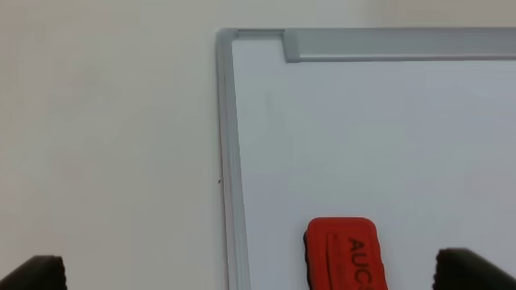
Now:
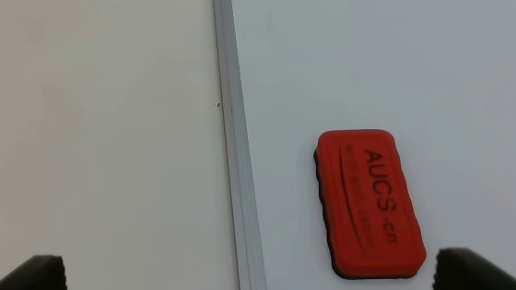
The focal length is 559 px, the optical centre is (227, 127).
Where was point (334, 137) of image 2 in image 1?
[322, 224]
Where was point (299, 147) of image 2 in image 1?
[290, 229]
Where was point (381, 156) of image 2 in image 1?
[363, 245]
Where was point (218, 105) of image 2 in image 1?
[219, 181]
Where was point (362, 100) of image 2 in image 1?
[350, 183]
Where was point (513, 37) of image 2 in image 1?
[491, 124]
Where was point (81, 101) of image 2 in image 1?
[95, 176]
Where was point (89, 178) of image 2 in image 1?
[100, 253]
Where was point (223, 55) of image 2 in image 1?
[225, 133]
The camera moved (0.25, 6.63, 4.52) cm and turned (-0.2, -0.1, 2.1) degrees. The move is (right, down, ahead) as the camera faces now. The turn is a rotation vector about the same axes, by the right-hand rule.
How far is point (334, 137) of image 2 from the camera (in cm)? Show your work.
Same point in image 1: (322, 224)
Lens distortion: small
With the camera's turn undone = (322, 224) rotated by (0.2, 0.1, -2.1) degrees = (326, 218)
Disparity in y = 218 - 137 = 81 px
Pixels from centre = 218 - 127 = 91 px
Depth = (focal length * move down - pixels from centre * move ahead) / disparity = (559 * 6.63 - 91 * 4.52) / 81 = (3706.17 - 411.32) / 81 = 3294.85 / 81 = 40.7 cm
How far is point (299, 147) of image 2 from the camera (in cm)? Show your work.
Same point in image 1: (290, 229)
Lens distortion: small
With the camera's turn undone = (290, 229) rotated by (0.2, 0.1, -2.1) degrees = (295, 225)
Disparity in y = 225 - 147 = 78 px
Pixels from centre = 225 - 127 = 98 px
Depth = (focal length * move down - pixels from centre * move ahead) / disparity = (559 * 6.63 - 98 * 4.52) / 78 = (3706.17 - 442.96) / 78 = 3263.21 / 78 = 41.8 cm
